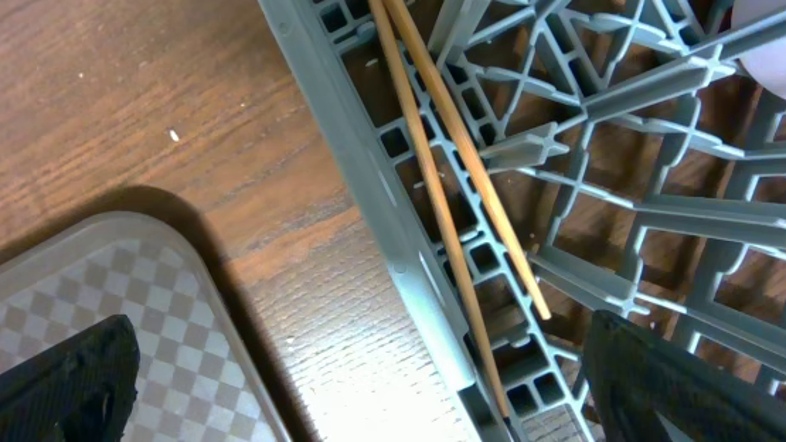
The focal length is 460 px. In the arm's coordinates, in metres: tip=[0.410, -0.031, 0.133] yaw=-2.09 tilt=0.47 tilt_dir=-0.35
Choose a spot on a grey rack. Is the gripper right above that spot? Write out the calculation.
Grey rack: pixel (340, 24)
Where the gripper would land: (375, 262)
Offset right in the image ≈ -0.016 m
Offset up in the image ≈ 0.117 m
Image right, in the arm's axes = (cos(yaw), sin(yaw)) = (cos(-2.09), sin(-2.09)) = (-0.496, -0.868)
Image up, in the arm's axes = (-sin(yaw), cos(yaw)) = (0.868, -0.496)
Move = offset right · image right + offset up · image up = -0.016 · (-0.496, -0.868) + 0.117 · (0.868, -0.496) = (0.109, -0.044) m
Target = tip + move = (0.410, -0.031) + (0.109, -0.044) = (0.519, -0.075) m
Length of the move = √(0.109² + (-0.044)²) = 0.118 m
Lined up (within 0.02 m)? 0.118 ≥ 0.02, so no
